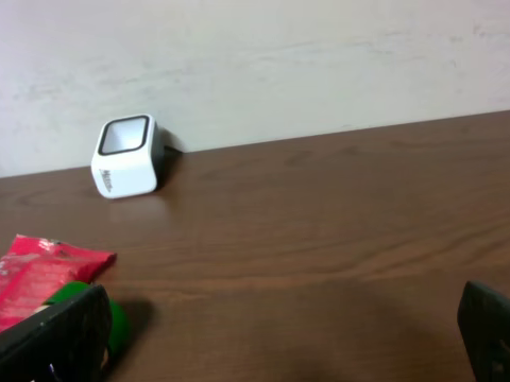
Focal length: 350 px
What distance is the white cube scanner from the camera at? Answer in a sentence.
It's 48.2 cm away.
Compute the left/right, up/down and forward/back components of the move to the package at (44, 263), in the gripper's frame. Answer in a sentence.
Shift 23.7 cm left, 13.7 cm down and 20.5 cm forward.
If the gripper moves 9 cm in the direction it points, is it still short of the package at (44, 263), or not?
Yes.
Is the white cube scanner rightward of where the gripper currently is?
No.
